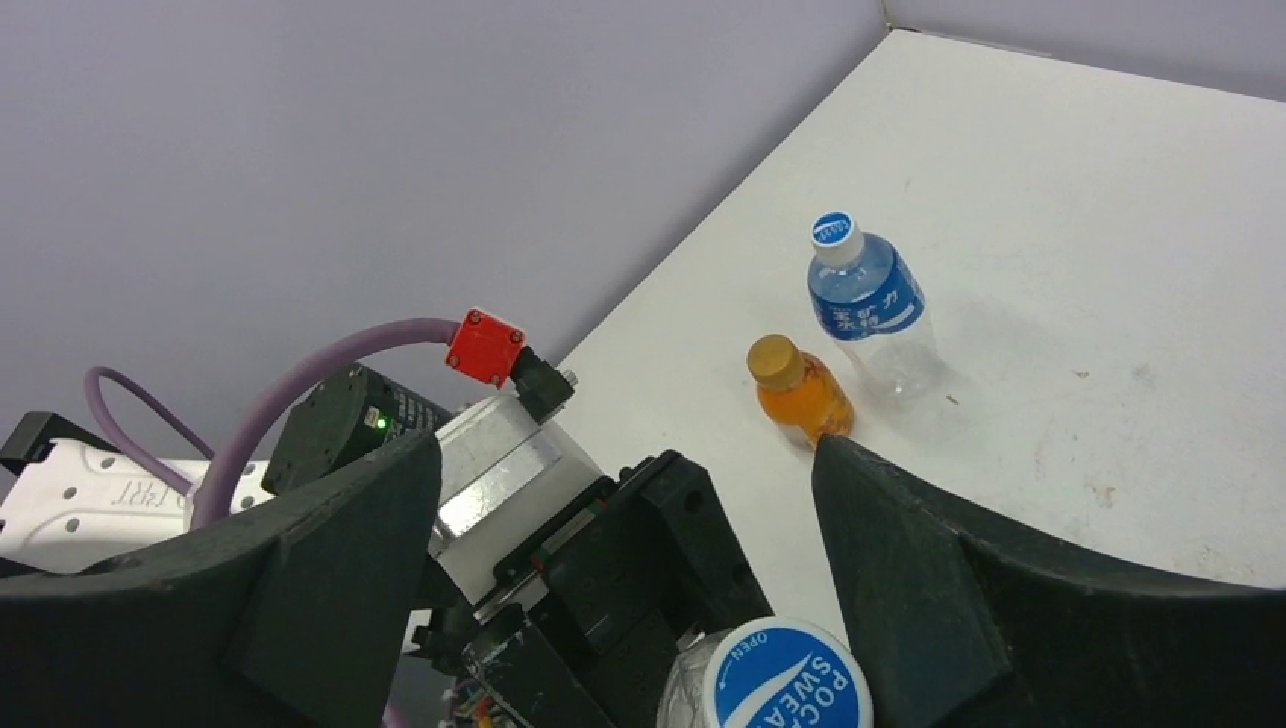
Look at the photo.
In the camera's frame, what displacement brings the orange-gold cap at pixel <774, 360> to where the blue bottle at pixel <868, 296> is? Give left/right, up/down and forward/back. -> right by 5.1 cm, up by 4.3 cm, back by 6.4 cm
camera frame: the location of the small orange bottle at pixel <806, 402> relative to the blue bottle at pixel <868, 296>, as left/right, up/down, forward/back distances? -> left by 2.2 cm, down by 7.7 cm, forward by 7.9 cm
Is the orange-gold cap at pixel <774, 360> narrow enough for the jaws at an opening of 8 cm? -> yes
